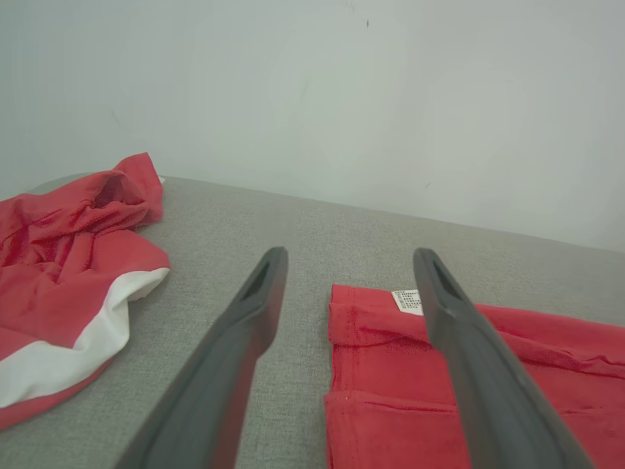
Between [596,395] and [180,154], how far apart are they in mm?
661

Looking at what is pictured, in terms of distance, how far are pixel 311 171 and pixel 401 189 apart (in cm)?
18.3

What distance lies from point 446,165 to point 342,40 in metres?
0.29

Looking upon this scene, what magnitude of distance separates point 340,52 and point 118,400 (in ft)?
1.79

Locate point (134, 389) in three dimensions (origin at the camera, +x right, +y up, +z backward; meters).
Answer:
(-0.102, -0.089, -0.183)

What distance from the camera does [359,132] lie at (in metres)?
0.58

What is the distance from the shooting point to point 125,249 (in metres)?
0.25

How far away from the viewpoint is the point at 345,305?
0.23 metres

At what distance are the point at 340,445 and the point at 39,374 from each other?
16.2 cm

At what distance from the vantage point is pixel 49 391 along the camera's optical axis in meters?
0.17

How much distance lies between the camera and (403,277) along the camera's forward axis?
0.976 feet

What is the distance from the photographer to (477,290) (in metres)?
0.30

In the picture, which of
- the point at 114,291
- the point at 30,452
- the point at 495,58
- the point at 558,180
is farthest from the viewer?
the point at 558,180

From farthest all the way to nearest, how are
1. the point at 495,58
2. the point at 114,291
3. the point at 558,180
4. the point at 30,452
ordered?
the point at 558,180 > the point at 495,58 > the point at 114,291 > the point at 30,452

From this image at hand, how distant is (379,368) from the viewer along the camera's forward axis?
0.661 ft

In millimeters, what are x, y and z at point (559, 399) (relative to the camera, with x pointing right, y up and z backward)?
(173, -116, -197)

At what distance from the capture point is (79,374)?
0.17m

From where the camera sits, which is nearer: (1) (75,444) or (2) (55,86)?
(1) (75,444)

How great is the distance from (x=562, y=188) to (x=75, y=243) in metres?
0.80

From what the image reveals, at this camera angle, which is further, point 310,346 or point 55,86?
point 55,86

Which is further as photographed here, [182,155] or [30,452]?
[182,155]

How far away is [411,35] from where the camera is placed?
50.8 cm

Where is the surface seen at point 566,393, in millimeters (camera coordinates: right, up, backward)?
(183, -115, -202)
